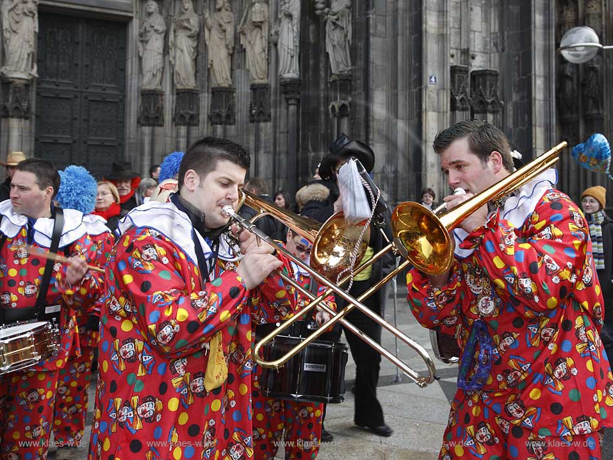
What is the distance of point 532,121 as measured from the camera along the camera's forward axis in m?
12.8

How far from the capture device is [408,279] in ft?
8.43

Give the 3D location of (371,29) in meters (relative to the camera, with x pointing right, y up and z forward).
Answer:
(1.24, 3.81, 11.69)

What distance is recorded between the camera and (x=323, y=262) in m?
2.67

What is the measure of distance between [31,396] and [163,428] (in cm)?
172

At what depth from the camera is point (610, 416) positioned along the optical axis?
215 cm

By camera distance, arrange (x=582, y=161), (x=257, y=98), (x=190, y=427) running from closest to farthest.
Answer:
(x=190, y=427), (x=582, y=161), (x=257, y=98)

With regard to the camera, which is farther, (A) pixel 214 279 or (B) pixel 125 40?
(B) pixel 125 40

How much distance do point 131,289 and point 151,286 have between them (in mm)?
77

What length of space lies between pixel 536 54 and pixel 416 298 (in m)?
11.9

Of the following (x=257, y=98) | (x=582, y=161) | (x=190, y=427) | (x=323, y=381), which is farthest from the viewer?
(x=257, y=98)

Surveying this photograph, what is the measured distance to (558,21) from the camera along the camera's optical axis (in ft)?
55.0

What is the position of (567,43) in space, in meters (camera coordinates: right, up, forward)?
(3.70, 2.64, 8.69)

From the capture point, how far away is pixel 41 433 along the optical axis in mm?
3483

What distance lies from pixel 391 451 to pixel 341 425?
67 cm

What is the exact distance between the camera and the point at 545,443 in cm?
214

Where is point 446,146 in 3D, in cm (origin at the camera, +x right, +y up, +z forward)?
(56, 33, 245)

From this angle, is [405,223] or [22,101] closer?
[405,223]

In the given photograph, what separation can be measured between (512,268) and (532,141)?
38.1 ft

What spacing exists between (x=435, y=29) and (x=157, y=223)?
10351 millimetres

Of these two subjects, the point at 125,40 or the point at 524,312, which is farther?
the point at 125,40

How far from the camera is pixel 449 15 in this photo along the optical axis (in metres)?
12.0

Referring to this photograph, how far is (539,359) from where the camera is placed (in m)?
2.19
